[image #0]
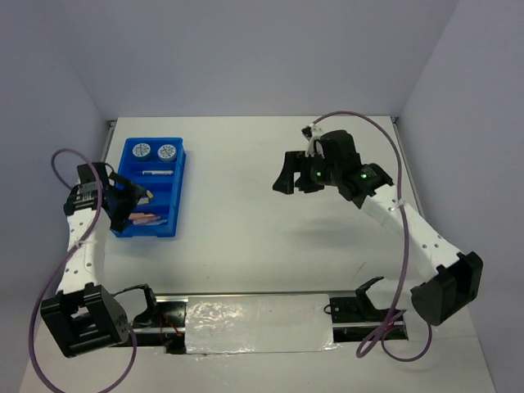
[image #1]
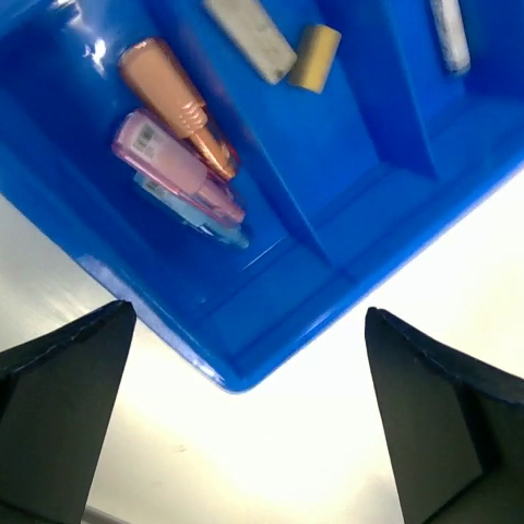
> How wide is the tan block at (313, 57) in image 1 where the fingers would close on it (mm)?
22mm
